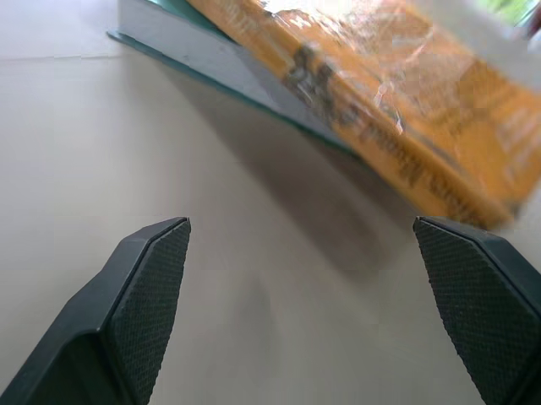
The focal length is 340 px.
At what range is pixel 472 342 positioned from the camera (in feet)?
0.24

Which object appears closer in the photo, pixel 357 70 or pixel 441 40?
pixel 357 70

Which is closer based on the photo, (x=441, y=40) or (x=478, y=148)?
(x=478, y=148)

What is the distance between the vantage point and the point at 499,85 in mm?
200

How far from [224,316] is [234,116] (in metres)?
0.12

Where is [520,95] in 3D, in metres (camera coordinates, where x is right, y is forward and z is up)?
(0.151, 0.199, 0.066)

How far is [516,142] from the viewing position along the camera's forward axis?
0.521 ft

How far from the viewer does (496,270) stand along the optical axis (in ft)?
0.22

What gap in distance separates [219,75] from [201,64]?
0.01m

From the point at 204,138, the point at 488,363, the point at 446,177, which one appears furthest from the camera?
the point at 204,138

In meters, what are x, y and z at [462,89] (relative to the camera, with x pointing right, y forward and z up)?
(0.105, 0.180, 0.063)

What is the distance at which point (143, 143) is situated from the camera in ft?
0.56

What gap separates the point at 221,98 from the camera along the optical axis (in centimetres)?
20.9

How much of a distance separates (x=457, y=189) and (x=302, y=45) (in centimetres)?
9.5

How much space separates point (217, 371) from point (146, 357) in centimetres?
5.1

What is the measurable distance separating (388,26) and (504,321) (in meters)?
0.20

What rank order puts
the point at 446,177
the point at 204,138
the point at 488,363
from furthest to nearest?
the point at 204,138
the point at 446,177
the point at 488,363

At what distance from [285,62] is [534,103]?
15.5 cm

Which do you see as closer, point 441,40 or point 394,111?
point 394,111

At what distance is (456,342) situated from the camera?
8.0 cm

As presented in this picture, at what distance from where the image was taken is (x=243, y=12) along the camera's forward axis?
17.6 cm

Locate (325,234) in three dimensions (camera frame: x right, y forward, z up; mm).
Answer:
(28, 171, -15)

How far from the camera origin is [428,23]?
23.1 cm
